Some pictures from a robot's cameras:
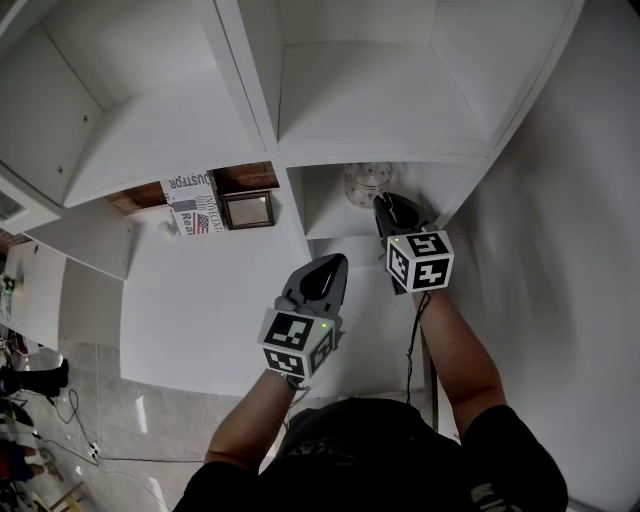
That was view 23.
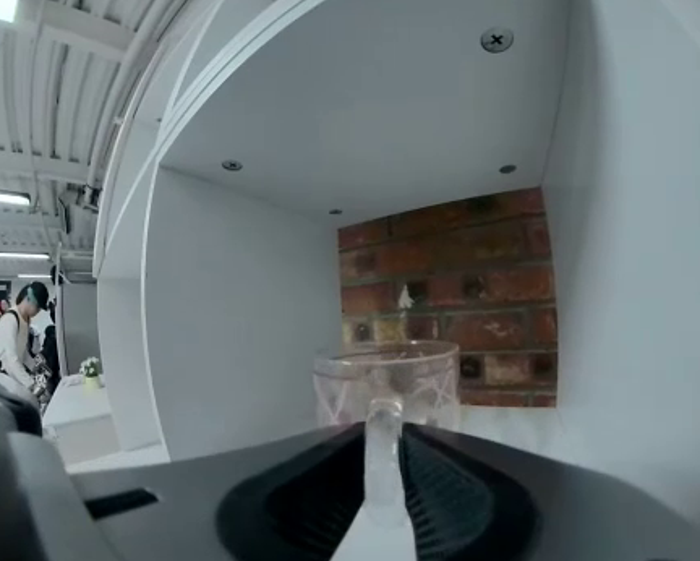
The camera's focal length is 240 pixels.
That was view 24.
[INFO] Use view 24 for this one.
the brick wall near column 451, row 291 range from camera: 33.1 centimeters
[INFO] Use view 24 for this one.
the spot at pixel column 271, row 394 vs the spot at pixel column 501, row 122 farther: the spot at pixel column 271, row 394
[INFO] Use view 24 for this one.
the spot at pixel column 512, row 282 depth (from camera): 28.3 centimeters
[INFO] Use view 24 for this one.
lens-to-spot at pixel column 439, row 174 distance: 20.5 centimeters
